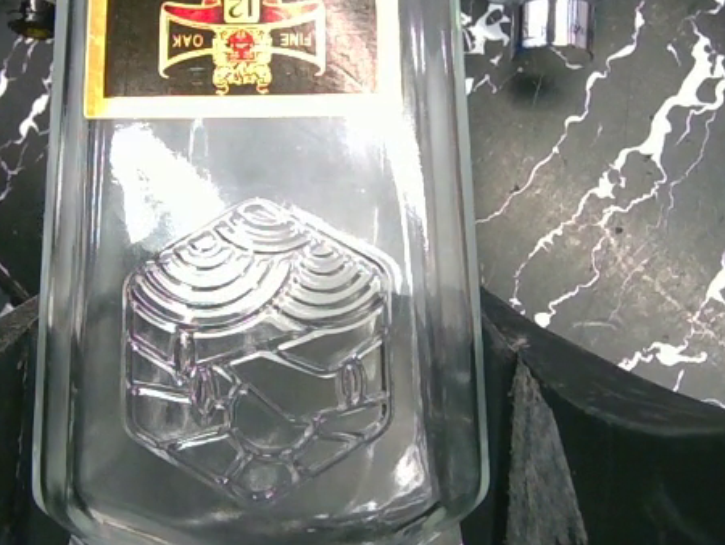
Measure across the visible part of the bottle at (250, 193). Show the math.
Physical size: about 6.1 cm
Edge pixels: (47, 193), (471, 193)
Size in the image = 471 - 47 = 424 px
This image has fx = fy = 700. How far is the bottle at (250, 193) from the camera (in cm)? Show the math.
Distance = focal length * physical size / size in the image = 700 * 6.1 / 424 = 10.1 cm
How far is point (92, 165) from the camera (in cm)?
9.8
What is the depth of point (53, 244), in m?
0.099
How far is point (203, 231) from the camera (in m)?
0.097
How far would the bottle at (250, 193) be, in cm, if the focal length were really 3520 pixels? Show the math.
Distance = focal length * physical size / size in the image = 3520 * 6.1 / 424 = 50.6 cm
